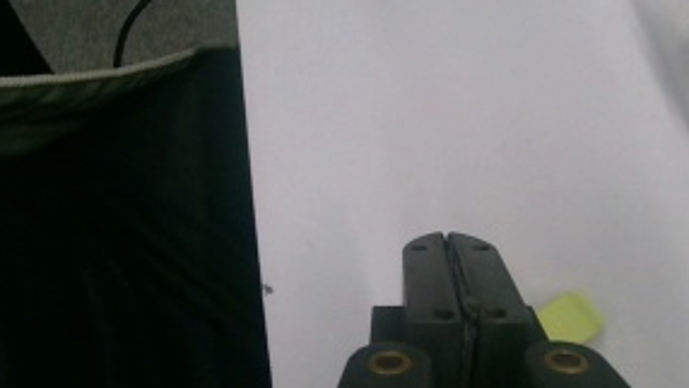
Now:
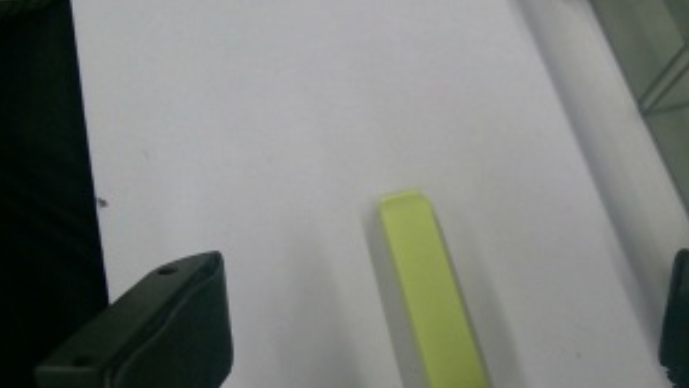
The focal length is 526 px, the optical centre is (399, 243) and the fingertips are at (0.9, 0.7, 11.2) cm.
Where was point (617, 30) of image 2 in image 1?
out of view
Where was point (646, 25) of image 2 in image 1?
out of view
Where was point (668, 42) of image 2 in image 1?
out of view
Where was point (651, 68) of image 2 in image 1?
out of view
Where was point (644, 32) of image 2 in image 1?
out of view
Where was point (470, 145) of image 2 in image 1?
[631, 252]
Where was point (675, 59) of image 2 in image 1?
out of view
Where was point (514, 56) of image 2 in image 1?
[675, 160]
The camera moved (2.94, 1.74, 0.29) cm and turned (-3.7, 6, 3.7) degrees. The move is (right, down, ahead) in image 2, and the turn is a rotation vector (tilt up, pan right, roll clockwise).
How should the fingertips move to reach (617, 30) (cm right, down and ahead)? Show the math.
In image 1: out of view, so can't triangulate
Depth: about 15.5 cm
Right of the camera = (x - centre x) * depth / focal length = (617 - 399) * 15.5 / 526 = 6.4 cm
Down from the camera = (y - centre y) * depth / focal length = (30 - 243) * 15.5 / 526 = -6.3 cm
From the fingertips = (right, down, depth) - fingertips = (6.4, -6.3, 15.5) - (0.9, 0.7, 11.2) = (5.5, -7.0, 4.3) cm
Would closing now pinch that exact spot? no
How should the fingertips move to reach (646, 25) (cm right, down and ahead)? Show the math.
In image 1: out of view, so can't triangulate
Depth: about 14.0 cm
Right of the camera: about 6.7 cm
Down from the camera: about -5.9 cm
From the fingertips = (right, down, depth) - fingertips = (6.7, -5.9, 14.0) - (0.9, 0.7, 11.2) = (5.8, -6.6, 2.8) cm
Would closing now pinch that exact spot? no
